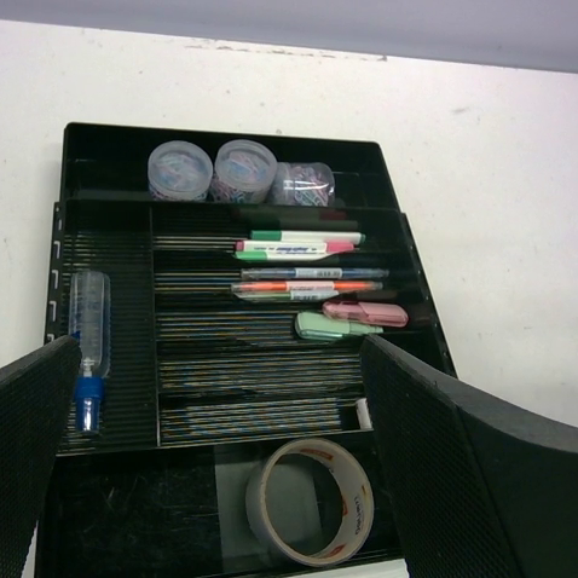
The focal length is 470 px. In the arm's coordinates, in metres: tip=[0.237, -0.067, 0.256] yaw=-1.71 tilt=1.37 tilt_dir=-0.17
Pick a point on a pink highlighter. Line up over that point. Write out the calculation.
Pink highlighter: pixel (368, 312)
Spot straight below the gripper: (167, 481)
Gap right in the image ≈ 0.172 m
Gap up in the image ≈ 0.148 m
Image right, in the arm's axes = (cos(yaw), sin(yaw)) = (cos(-1.71), sin(-1.71)) = (-0.139, -0.990)
Image up, in the arm's axes = (-sin(yaw), cos(yaw)) = (0.990, -0.139)
Move = gap right × image right + gap up × image up = 0.172 × (-0.139, -0.990) + 0.148 × (0.990, -0.139) = (0.123, -0.191) m
Goal = tip + move = (0.237, -0.067) + (0.123, -0.191) = (0.360, -0.258) m
Distance to move = √(0.123² + (-0.191)²) = 0.227 m
Already lined up (within 0.02 m)? 0.227 ≥ 0.02, so no
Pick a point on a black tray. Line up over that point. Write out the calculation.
Black tray: pixel (198, 403)
Spot straight below the gripper: (167, 481)
Gap right in the image ≈ 0.021 m
Gap up in the image ≈ 0.060 m
Image right, in the arm's axes = (cos(yaw), sin(yaw)) = (cos(-1.71), sin(-1.71)) = (-0.139, -0.990)
Image up, in the arm's axes = (-sin(yaw), cos(yaw)) = (0.990, -0.139)
Move = gap right × image right + gap up × image up = 0.021 × (-0.139, -0.990) + 0.060 × (0.990, -0.139) = (0.056, -0.029) m
Goal = tip + move = (0.237, -0.067) + (0.056, -0.029) = (0.293, -0.096) m
Distance to move = √(0.056² + (-0.029)²) = 0.063 m
Already lined up (within 0.02 m)? 0.063 ≥ 0.02, so no
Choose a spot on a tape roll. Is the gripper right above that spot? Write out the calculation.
Tape roll: pixel (348, 474)
Spot straight below the gripper: (167, 481)
Gap right in the image ≈ 0.136 m
Gap up in the image ≈ 0.005 m
Image right, in the arm's axes = (cos(yaw), sin(yaw)) = (cos(-1.71), sin(-1.71)) = (-0.139, -0.990)
Image up, in the arm's axes = (-sin(yaw), cos(yaw)) = (0.990, -0.139)
Move = gap right × image right + gap up × image up = 0.136 × (-0.139, -0.990) + 0.005 × (0.990, -0.139) = (-0.014, -0.135) m
Goal = tip + move = (0.237, -0.067) + (-0.014, -0.135) = (0.223, -0.202) m
Distance to move = √((-0.014)² + (-0.135)²) = 0.136 m
Lined up (within 0.02 m)? 0.136 ≥ 0.02, so no
